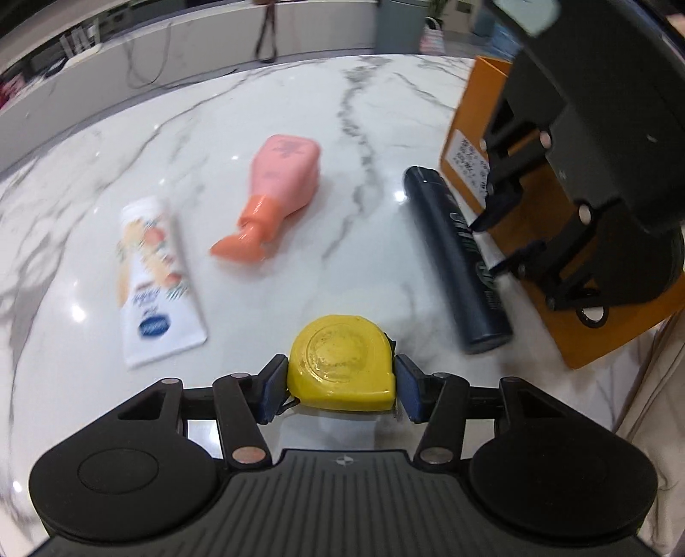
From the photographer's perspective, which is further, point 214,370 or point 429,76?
point 429,76

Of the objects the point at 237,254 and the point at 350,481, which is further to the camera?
the point at 237,254

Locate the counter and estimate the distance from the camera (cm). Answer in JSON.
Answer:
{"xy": [364, 128], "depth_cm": 29.9}

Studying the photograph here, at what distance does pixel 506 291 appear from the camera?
216mm

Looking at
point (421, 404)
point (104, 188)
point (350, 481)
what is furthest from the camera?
point (104, 188)

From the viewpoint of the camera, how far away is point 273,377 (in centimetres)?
11.7

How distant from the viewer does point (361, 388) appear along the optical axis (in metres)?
0.130

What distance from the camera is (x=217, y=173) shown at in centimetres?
25.0

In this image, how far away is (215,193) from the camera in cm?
23.8

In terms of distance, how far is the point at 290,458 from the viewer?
0.059 meters

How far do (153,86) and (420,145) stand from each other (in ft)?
4.879

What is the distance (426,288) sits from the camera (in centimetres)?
21.0

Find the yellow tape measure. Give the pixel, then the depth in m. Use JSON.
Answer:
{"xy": [342, 364], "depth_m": 0.136}

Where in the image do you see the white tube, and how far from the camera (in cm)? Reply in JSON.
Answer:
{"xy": [154, 282], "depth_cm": 17.6}

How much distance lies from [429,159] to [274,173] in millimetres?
161

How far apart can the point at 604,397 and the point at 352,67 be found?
0.495 meters

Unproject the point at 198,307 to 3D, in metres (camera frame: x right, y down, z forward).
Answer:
(-0.093, 0.013, 0.189)

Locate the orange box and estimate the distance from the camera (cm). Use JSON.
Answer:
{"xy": [564, 330], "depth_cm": 18.4}

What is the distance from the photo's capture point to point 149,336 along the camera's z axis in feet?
0.555

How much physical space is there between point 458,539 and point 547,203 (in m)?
0.198

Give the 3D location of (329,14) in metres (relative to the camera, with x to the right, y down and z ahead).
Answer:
(-0.072, -1.371, 1.180)
